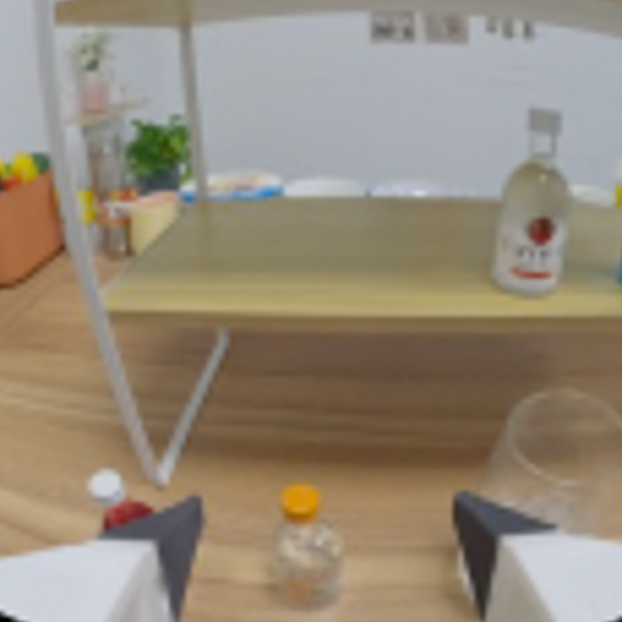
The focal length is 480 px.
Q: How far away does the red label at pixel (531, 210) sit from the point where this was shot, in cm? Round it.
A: 22
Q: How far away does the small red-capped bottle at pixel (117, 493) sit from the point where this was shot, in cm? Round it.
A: 22
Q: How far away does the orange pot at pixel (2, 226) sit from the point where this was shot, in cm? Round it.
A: 59
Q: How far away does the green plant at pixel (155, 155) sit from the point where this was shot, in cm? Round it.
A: 132
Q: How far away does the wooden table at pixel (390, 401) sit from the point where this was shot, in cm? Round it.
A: 41
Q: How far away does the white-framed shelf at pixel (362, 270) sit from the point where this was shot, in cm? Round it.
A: 28
